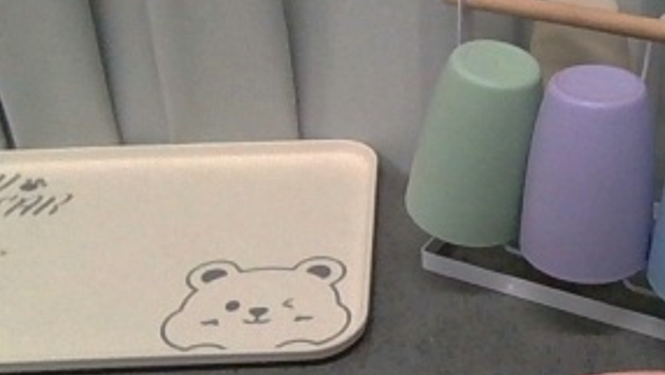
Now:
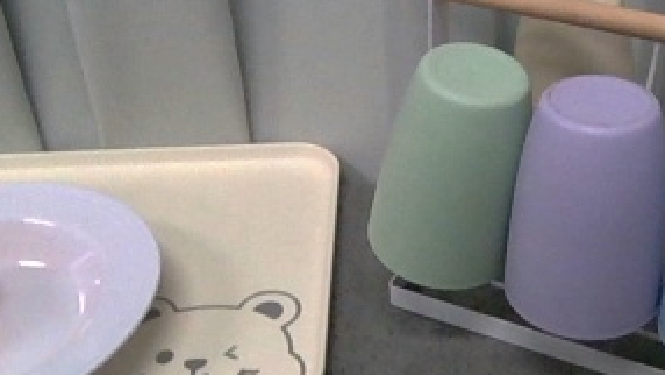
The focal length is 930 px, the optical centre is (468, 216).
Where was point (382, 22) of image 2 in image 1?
[416, 31]
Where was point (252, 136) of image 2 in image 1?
[301, 133]
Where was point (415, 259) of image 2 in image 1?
[445, 219]
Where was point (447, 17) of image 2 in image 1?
[473, 25]
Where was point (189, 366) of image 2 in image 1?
[253, 313]
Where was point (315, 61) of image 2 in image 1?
[357, 66]
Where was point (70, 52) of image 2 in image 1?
[148, 57]
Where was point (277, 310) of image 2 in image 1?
[326, 272]
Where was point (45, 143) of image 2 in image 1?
[122, 138]
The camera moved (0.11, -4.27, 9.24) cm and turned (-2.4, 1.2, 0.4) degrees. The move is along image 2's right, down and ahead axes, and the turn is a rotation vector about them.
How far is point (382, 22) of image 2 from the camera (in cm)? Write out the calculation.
Match in image 1: (416, 31)
Lens distortion: small
Without the rotation = (416, 31) rotated by (2.4, -1.2, -0.4) degrees = (394, -10)
Shift in y = -10 - 22 = -32 px
Pixels from centre = -10 - 216 = -226 px
Depth = (focal length * move down - pixels from centre * move ahead) / shift = (930 * (-4.27) - (-226) * 9.24) / (-32) = (-3971.1 - (-2088.24)) / (-32) = -1882.86 / (-32) = 58.8 cm
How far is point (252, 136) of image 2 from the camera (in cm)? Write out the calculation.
Match in image 1: (301, 133)
Lens distortion: small
Without the rotation = (301, 133) rotated by (2.4, -1.2, -0.4) degrees = (279, 94)
Shift in y = 94 - 136 = -42 px
Pixels from centre = 94 - 216 = -122 px
Depth = (focal length * move down - pixels from centre * move ahead) / shift = (930 * (-4.27) - (-122) * 9.24) / (-42) = (-3971.1 - (-1127.28)) / (-42) = -2843.82 / (-42) = 67.7 cm
